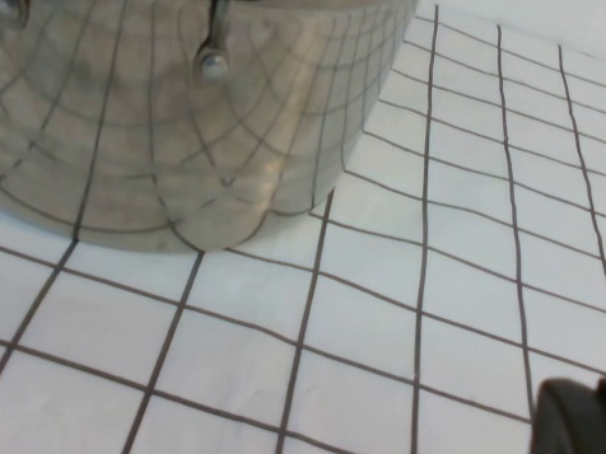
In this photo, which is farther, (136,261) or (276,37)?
(136,261)

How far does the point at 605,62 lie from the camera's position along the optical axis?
56.7 centimetres

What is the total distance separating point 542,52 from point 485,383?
1.024 feet

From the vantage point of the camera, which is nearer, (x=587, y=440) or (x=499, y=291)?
(x=587, y=440)

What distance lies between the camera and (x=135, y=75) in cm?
24.0

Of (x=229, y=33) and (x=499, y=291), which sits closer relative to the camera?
(x=229, y=33)

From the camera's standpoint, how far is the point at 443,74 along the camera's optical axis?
1.587ft

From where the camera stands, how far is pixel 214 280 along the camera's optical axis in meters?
0.31

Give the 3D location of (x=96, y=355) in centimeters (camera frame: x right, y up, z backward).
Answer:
(-7.1, -4.4, -26.5)

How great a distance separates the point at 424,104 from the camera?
1.481 feet

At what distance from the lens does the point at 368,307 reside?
12.72 inches

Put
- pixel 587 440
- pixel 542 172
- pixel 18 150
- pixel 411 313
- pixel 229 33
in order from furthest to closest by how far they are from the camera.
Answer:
1. pixel 542 172
2. pixel 411 313
3. pixel 18 150
4. pixel 229 33
5. pixel 587 440

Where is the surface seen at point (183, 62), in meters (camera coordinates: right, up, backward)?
(-0.037, 0.051, -0.237)

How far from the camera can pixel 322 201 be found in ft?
1.18

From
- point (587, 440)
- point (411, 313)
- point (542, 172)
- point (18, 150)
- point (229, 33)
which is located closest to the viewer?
point (587, 440)

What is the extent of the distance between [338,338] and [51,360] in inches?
4.29

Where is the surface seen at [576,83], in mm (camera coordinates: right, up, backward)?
(184, 97, -530)

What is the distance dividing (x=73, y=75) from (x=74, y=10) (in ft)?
0.08

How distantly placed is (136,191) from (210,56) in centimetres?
6.6

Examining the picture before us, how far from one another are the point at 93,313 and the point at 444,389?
0.14 meters

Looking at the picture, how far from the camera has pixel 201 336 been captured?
284mm

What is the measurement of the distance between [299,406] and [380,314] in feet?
0.20

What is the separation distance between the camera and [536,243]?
39.1 cm
